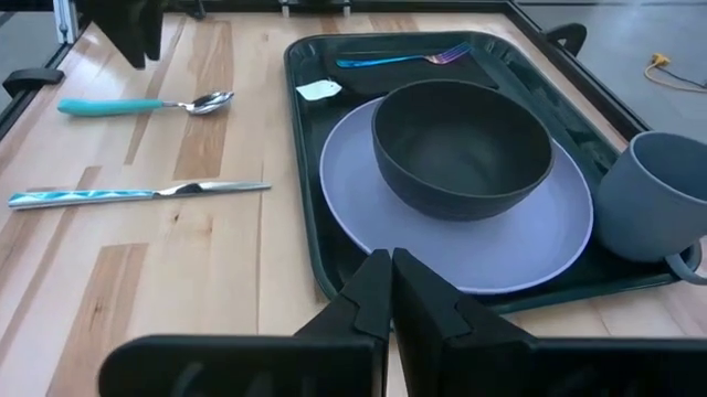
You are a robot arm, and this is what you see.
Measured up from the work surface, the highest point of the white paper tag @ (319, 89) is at 2.0 centimetres.
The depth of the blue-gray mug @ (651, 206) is 27.1 centimetres.
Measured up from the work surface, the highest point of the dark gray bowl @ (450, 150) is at 8.4 centimetres.
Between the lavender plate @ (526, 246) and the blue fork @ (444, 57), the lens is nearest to the lavender plate.
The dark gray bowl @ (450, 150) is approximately 14.3 centimetres in width.
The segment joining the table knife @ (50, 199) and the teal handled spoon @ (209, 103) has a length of 18.6 centimetres.
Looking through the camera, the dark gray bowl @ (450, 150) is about 35.3 centimetres away.
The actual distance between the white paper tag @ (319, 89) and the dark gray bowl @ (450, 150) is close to 18.5 centimetres.
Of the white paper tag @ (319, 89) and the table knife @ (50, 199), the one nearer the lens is the table knife.
